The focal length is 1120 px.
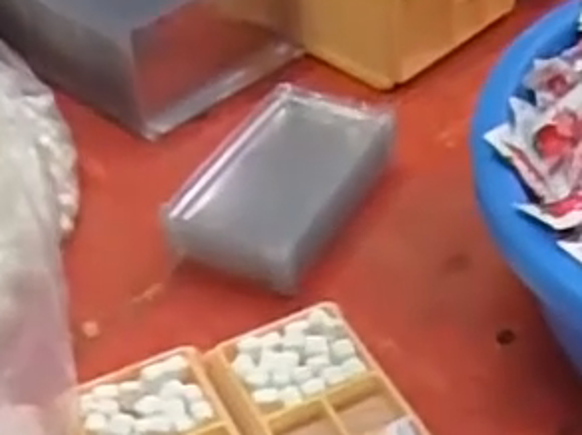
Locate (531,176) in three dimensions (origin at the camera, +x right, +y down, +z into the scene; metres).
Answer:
(0.110, -0.018, 0.513)

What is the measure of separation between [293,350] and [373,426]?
64mm

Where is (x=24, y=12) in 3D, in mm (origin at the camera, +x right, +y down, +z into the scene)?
(-179, -136, 776)

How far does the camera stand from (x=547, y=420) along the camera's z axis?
1.793 feet

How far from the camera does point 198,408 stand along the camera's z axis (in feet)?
1.839

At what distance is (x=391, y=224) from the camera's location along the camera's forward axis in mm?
665

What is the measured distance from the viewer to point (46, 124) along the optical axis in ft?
2.360

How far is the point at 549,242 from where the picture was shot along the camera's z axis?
474 mm

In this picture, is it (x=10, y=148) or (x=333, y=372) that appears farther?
(x=10, y=148)

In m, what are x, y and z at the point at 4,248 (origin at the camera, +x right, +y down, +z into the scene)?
(-0.156, 0.017, 0.618)

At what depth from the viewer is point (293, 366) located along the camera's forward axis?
1.886 feet

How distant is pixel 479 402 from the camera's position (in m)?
0.562

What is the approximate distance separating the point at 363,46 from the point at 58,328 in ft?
0.999

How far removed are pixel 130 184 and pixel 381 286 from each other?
0.599ft

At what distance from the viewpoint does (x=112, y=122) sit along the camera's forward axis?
0.754 m

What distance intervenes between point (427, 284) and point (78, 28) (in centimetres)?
29.7

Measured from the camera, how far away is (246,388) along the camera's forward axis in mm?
566

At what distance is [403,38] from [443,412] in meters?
0.286

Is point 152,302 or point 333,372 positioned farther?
point 152,302

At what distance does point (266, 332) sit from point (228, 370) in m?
0.032
